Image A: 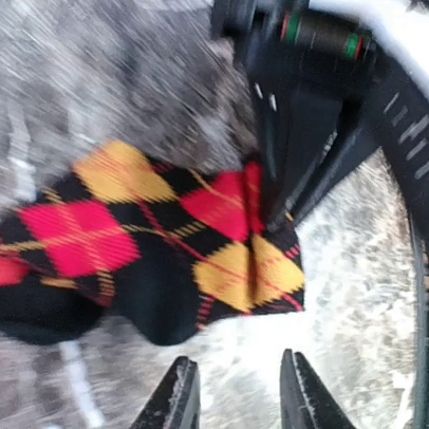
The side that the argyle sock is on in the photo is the left.
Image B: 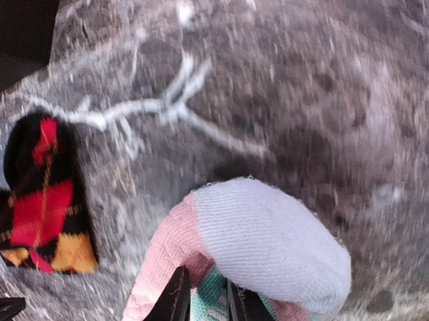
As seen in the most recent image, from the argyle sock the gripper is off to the right.
